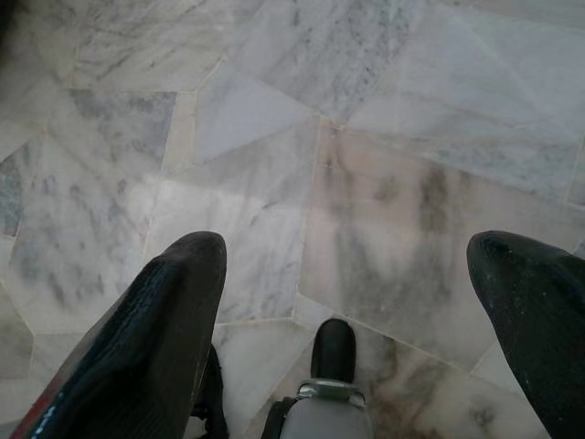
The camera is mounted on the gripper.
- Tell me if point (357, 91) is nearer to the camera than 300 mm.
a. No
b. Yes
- a. No
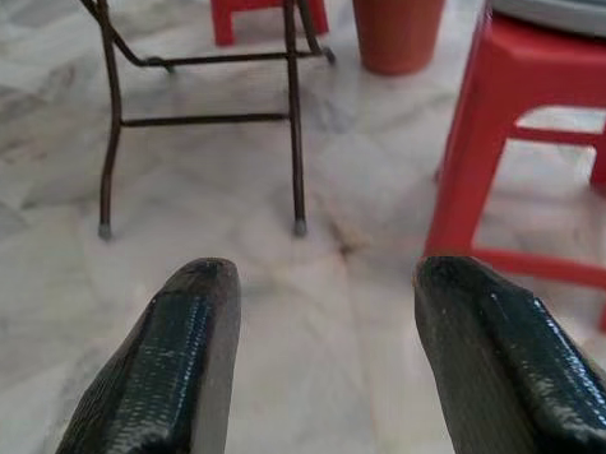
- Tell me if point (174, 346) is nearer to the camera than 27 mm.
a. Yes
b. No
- b. No
